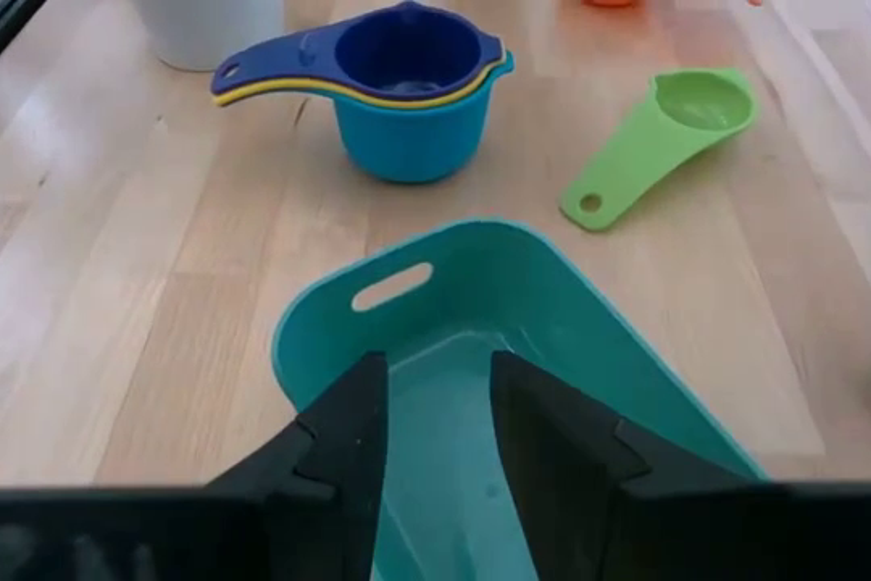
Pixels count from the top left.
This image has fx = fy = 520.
Is the white pot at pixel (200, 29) inside 70 centimeters of the manipulator's finger tips?
yep
What does the arm have to do, in the gripper's frame, to bring its fingertips to the blue cup at pixel (408, 146) in cm? Use a full sentence.
The TCP reaches the blue cup at pixel (408, 146) after a tool-frame translation of 0.7 centimeters left, 3.3 centimeters up and 16.0 centimeters forward.
How much left-right adjustment before the fingers are lined up with the teal basket at pixel (505, 297) in cm? Use a full sentence.
Compared with the fingertips, the teal basket at pixel (505, 297) sits off to the side by 3.1 centimeters right.
How much more forward travel do the fingers need to be level with the teal basket at pixel (505, 297) in cm? Use a full sentence.
In the gripper's forward direction, the gap from the tips to the teal basket at pixel (505, 297) measures 9.9 centimeters.
